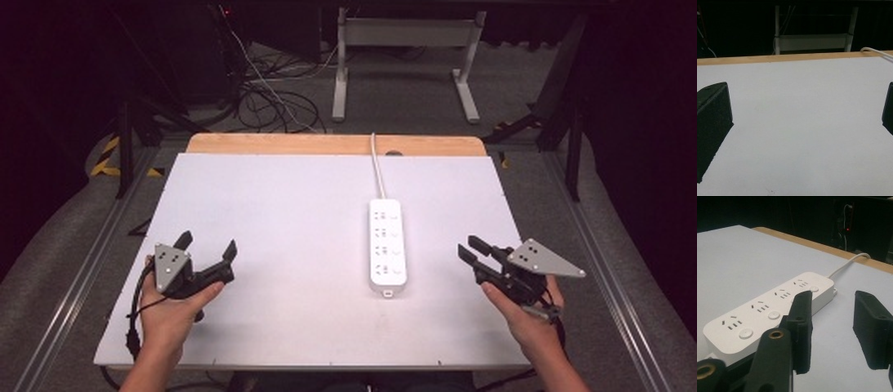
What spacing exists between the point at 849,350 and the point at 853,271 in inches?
8.92

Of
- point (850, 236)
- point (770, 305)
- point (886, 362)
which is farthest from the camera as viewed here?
point (850, 236)

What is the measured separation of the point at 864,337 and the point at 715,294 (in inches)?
11.95

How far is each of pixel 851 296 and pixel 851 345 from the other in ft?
0.378

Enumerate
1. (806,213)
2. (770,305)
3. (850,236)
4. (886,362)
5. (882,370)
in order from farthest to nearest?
(850,236), (806,213), (770,305), (882,370), (886,362)

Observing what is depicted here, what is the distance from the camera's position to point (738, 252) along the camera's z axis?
49.0 cm

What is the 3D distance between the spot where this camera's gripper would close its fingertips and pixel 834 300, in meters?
0.210

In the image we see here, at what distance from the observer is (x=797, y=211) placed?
169.2cm

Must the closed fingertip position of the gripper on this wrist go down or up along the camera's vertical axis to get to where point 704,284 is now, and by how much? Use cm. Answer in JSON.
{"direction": "up", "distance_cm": 2.7}

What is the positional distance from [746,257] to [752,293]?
0.547 feet

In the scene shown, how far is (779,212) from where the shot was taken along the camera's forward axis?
1501mm

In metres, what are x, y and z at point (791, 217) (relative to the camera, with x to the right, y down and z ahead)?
(-0.030, -0.718, 1.678)

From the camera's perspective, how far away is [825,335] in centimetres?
24.7

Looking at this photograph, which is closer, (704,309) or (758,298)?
(758,298)

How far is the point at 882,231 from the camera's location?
1655 mm

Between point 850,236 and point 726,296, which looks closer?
point 726,296

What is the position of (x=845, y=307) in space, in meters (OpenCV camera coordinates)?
(0.086, 0.023, 0.297)

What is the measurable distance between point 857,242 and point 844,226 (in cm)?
22.5

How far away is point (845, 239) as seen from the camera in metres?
1.928

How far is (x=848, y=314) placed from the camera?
0.282 meters

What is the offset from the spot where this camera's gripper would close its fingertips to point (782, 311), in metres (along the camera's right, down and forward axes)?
(-0.038, 0.015, 0.133)

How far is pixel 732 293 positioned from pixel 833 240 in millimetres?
1682

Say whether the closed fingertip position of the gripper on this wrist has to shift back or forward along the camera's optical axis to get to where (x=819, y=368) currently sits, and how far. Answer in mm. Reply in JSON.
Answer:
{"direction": "forward", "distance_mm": 94}

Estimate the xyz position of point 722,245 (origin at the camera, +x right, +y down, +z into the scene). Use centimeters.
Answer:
(-20.6, -14.0, 53.3)

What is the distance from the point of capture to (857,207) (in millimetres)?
1769

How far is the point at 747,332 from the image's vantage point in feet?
0.689

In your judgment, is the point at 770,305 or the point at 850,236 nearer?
the point at 770,305
